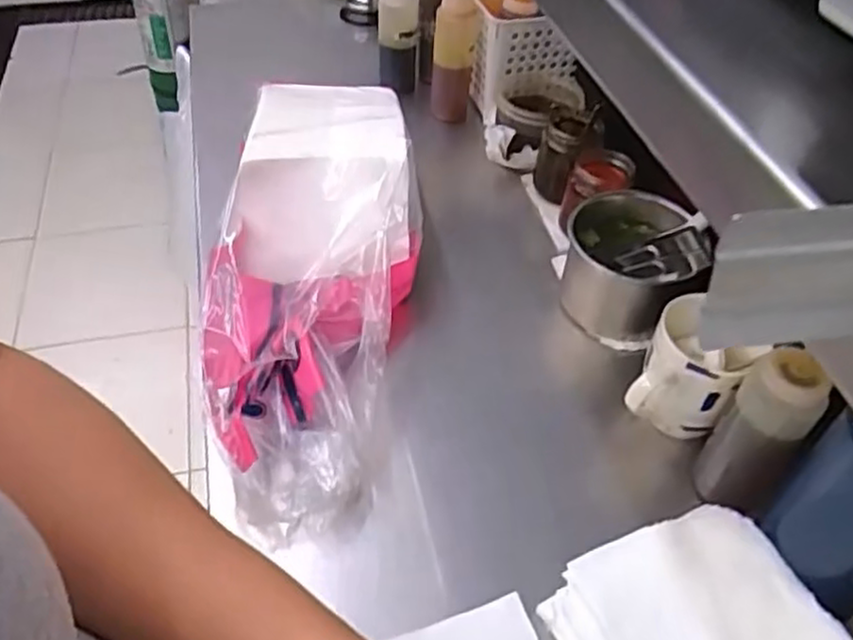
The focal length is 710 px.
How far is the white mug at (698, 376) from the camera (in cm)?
55.8
